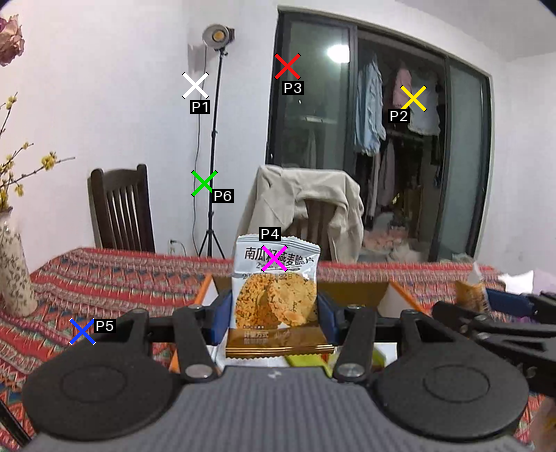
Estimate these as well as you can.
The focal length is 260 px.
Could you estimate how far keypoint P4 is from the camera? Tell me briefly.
0.17m, roughly.
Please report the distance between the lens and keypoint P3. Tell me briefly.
1.77m, roughly.
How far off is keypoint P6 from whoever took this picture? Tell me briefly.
Estimated at 1.75m.
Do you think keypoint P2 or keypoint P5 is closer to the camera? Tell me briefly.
keypoint P5
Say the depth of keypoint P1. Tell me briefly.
Close to 1.54m.
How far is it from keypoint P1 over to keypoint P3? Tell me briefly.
0.76m
